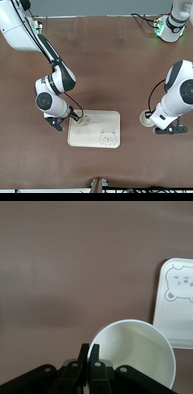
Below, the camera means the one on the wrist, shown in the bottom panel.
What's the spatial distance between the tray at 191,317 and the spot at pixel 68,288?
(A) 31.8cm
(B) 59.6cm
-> (A)
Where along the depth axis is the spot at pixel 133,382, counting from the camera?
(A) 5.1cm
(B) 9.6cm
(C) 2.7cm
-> (B)
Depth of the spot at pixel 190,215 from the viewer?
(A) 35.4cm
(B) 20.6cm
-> (A)
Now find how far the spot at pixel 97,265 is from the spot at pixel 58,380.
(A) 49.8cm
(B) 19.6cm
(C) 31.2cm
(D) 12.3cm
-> (C)
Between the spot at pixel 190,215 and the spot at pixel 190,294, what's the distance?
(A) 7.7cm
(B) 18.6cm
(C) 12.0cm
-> (B)
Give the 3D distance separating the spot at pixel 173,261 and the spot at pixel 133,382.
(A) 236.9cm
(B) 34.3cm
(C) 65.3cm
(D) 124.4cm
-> (B)
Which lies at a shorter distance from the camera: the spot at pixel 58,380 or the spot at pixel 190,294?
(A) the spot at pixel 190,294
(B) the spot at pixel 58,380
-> (B)
